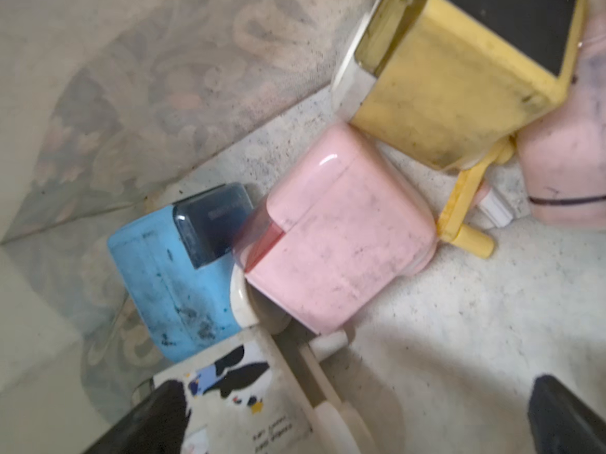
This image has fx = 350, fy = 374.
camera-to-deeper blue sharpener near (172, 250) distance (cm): 16.9
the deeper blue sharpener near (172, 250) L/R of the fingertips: left
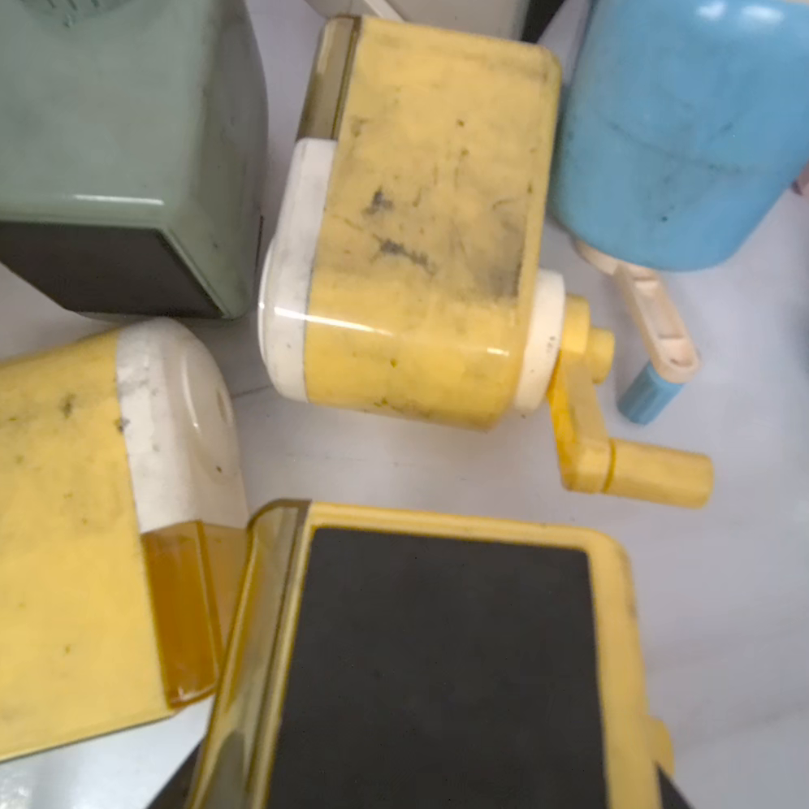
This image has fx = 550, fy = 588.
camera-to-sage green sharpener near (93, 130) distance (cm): 10.6
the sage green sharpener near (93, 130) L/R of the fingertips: left
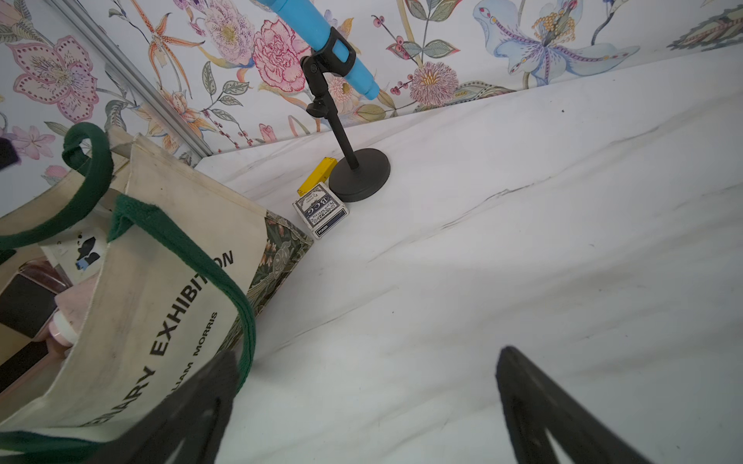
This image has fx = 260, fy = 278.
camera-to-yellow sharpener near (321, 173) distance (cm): 48.2
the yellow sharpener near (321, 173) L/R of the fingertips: left
